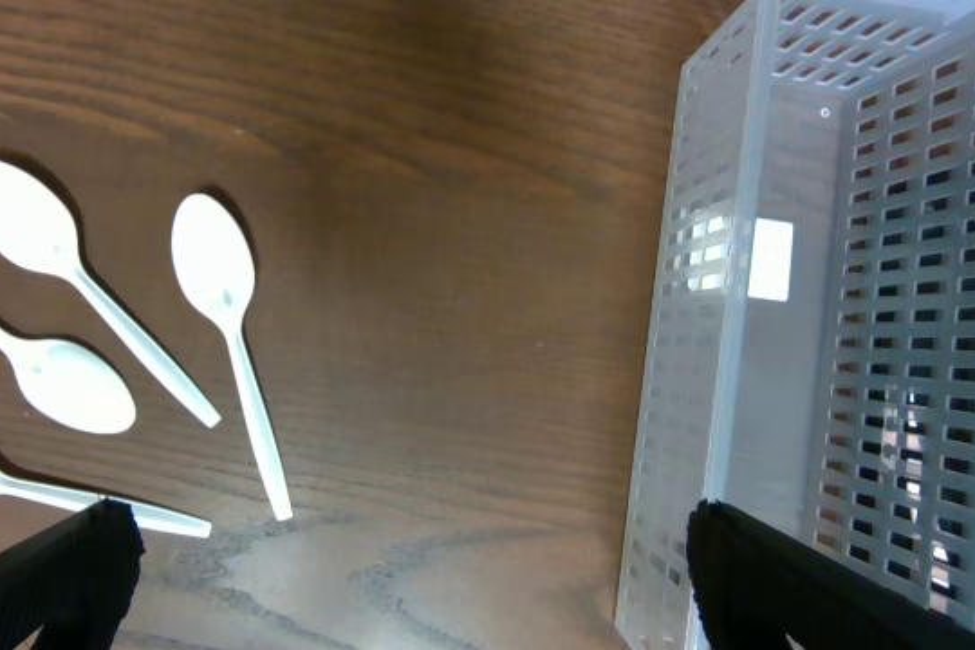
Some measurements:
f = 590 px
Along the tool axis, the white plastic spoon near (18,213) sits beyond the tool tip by 0.21 meters.
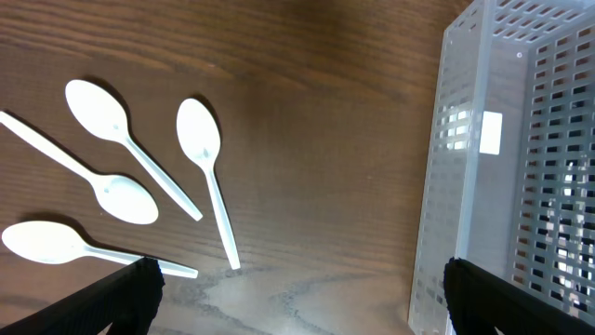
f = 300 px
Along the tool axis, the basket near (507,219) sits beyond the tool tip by 0.20 meters.
